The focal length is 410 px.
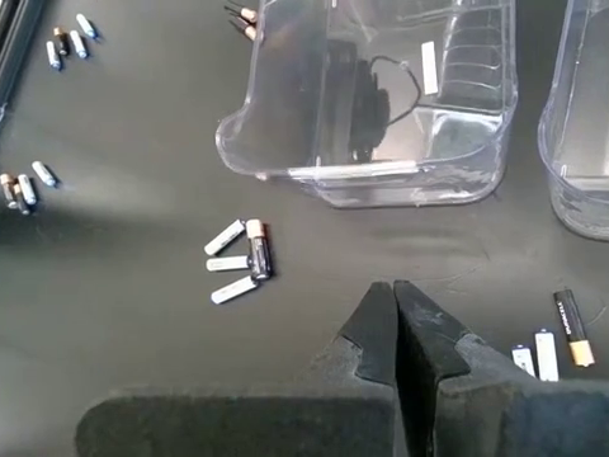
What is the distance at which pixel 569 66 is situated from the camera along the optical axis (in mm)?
266

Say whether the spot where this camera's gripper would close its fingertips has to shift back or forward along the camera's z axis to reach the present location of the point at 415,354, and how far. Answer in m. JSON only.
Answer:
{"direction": "back", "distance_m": 0.032}

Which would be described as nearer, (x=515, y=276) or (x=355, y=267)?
(x=515, y=276)

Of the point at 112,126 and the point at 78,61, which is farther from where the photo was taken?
the point at 78,61

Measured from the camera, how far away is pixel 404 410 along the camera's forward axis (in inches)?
3.30

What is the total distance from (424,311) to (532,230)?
21.2 cm

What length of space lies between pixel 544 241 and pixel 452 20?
0.621ft

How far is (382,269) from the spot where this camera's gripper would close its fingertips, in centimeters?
19.4

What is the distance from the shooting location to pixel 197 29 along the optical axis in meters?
0.46

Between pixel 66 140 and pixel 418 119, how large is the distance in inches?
16.92

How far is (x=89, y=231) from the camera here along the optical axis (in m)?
0.46

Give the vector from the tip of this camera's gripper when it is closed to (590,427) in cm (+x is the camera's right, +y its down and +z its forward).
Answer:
(0.2, -0.2, -7.4)

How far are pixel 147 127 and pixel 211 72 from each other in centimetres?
9.2

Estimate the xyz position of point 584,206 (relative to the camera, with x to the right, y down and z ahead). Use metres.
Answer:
(0.177, -0.014, 0.244)

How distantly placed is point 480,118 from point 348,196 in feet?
0.37

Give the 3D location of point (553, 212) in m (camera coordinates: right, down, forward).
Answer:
(0.162, -0.010, 0.251)

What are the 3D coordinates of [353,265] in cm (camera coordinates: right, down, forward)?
(3.8, 2.8, 31.0)

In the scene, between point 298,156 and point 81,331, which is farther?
point 81,331

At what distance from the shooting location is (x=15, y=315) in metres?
0.49

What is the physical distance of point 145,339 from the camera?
1.283 ft

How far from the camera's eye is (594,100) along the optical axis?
25.4cm

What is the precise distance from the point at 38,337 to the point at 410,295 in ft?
1.60

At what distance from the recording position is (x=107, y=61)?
52.7 cm

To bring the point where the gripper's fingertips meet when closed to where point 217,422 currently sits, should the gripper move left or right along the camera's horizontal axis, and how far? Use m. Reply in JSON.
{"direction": "left", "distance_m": 0.030}

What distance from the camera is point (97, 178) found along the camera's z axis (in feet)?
1.58

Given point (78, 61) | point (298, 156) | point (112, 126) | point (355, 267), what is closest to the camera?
point (355, 267)

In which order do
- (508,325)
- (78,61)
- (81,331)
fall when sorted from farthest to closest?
(78,61)
(81,331)
(508,325)
